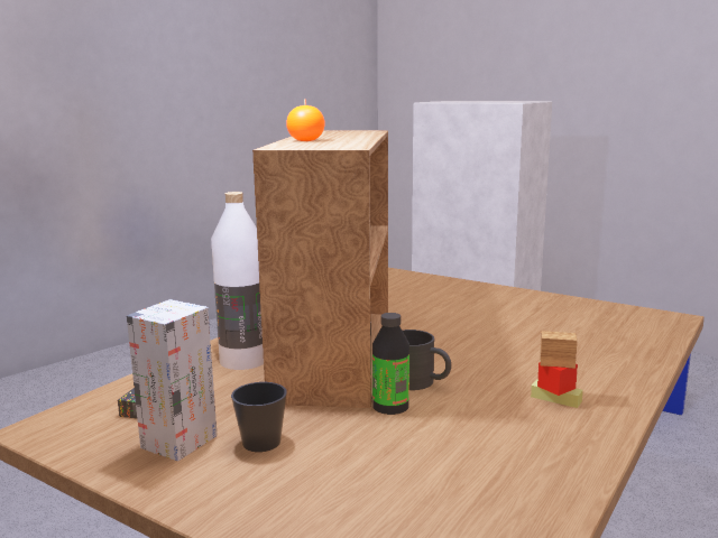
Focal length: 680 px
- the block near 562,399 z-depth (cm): 106
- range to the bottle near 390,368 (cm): 102
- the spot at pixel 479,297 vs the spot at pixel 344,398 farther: spot at pixel 479,297
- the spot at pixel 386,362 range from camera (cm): 102
